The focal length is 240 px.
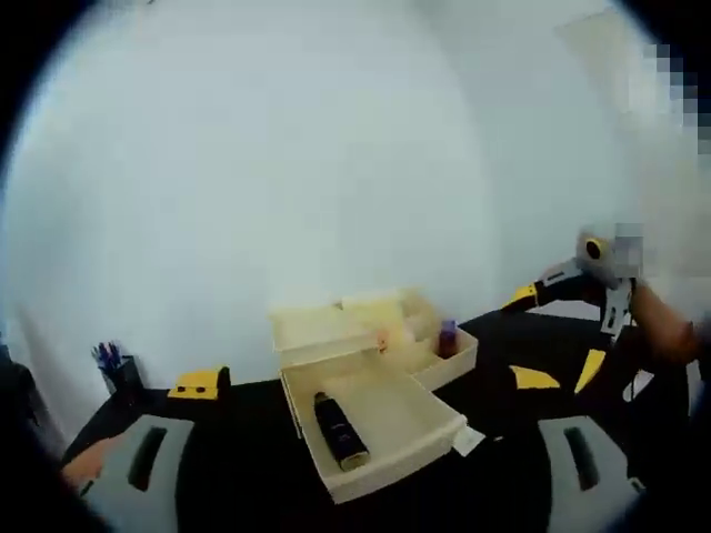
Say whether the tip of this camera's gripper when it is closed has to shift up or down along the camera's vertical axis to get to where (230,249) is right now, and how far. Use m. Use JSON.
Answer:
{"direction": "up", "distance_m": 0.084}

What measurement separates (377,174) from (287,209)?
228 mm

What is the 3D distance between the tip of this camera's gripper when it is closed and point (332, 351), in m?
0.165

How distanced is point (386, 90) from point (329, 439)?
766 mm

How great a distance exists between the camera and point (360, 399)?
0.849 feet

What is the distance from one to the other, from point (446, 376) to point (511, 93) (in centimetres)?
84.1

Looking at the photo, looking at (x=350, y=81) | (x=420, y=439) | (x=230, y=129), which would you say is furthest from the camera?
(x=350, y=81)

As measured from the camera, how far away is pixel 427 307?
525 mm

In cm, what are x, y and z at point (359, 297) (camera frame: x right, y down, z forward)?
(0.0, 6.7, 51.8)

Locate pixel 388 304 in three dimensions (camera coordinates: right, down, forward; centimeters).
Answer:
(5.7, 7.5, 45.8)

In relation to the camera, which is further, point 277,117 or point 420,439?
point 277,117

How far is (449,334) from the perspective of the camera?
400 millimetres

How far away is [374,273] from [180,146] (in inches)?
21.00

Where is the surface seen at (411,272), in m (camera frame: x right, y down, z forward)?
(0.130, 0.014, 0.577)

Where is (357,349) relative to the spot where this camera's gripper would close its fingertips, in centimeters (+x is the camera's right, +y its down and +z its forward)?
(0.0, 5.5, 16.6)

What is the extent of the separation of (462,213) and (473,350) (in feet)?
1.376

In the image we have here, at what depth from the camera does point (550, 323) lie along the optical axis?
48.4 centimetres

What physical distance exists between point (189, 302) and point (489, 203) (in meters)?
0.893

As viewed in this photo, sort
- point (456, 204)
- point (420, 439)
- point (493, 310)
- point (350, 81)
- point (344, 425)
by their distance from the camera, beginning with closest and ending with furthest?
point (420, 439) → point (344, 425) → point (350, 81) → point (456, 204) → point (493, 310)

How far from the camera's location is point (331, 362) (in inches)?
10.89

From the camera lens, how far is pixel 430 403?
19.2 cm

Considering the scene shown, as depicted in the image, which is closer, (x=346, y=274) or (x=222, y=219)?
(x=222, y=219)

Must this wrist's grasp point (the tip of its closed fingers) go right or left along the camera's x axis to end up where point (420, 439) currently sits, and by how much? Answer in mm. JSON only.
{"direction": "right", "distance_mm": 50}

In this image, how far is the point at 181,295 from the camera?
1.192 ft

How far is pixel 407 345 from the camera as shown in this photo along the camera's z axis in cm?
40.6

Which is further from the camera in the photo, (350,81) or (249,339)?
(350,81)

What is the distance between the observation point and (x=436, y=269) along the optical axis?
609 millimetres
